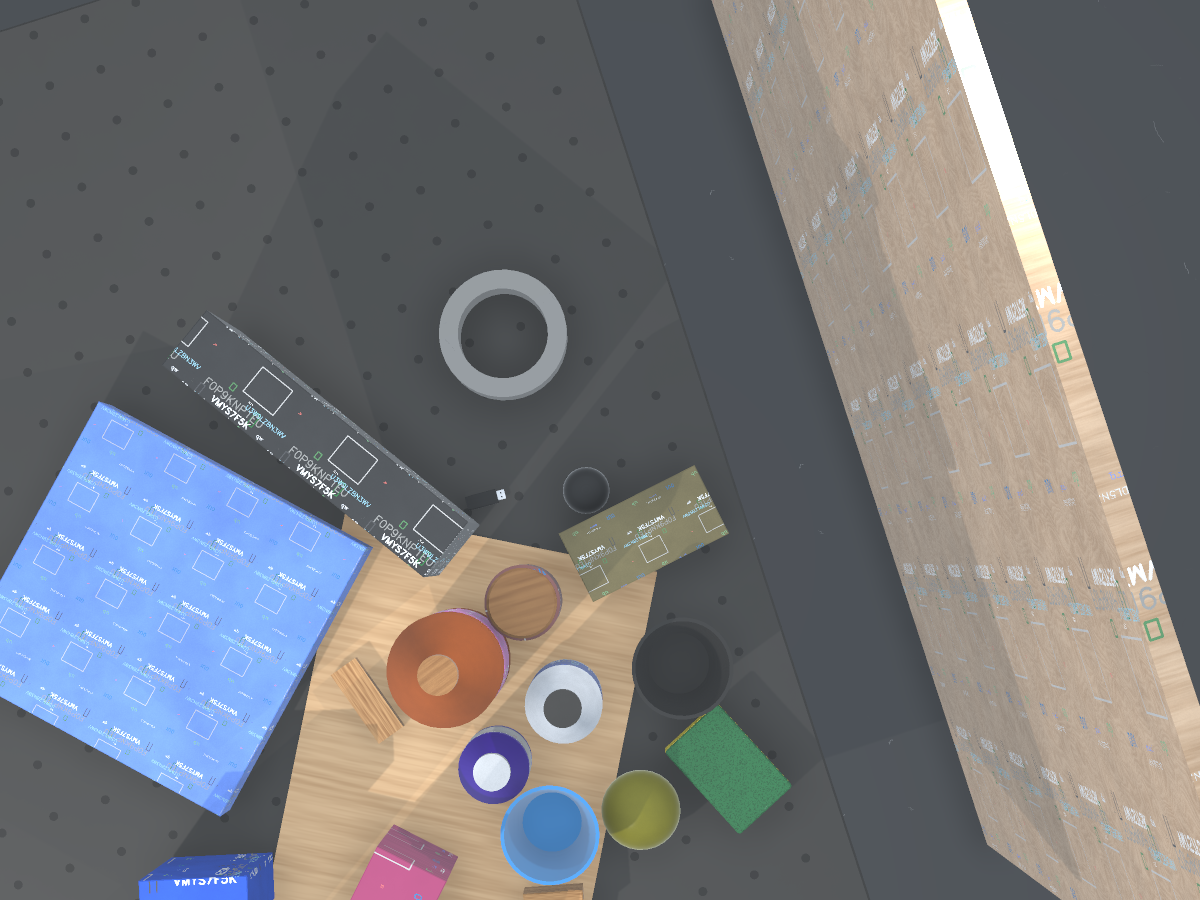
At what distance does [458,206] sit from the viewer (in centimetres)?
229.6

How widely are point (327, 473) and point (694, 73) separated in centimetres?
123.4

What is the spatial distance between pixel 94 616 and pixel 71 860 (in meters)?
0.221

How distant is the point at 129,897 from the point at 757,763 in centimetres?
54.8

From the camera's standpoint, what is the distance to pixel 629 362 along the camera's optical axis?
229.1cm

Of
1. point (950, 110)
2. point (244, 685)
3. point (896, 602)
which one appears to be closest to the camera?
point (950, 110)

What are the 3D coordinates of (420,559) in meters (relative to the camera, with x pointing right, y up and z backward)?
(-0.140, -0.086, -2.080)

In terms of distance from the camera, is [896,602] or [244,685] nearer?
[244,685]

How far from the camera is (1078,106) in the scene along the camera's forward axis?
317.5 centimetres

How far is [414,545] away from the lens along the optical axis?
6.825 ft

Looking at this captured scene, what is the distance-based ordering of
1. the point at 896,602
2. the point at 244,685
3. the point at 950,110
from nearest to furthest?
the point at 950,110 < the point at 244,685 < the point at 896,602

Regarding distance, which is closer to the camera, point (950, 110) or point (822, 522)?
point (950, 110)

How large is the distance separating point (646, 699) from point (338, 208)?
19.89 inches

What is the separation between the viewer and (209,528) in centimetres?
222.2

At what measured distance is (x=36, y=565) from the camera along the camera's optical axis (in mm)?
2221

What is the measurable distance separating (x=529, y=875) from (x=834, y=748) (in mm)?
1037

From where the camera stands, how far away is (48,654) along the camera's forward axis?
221.8cm

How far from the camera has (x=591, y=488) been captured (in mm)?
2247

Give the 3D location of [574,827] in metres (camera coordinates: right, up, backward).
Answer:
(-0.022, -0.322, -2.269)

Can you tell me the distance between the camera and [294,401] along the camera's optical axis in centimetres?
208.5

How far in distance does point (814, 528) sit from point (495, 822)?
97.3cm

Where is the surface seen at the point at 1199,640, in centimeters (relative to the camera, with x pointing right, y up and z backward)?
(71.0, -22.6, -315.0)
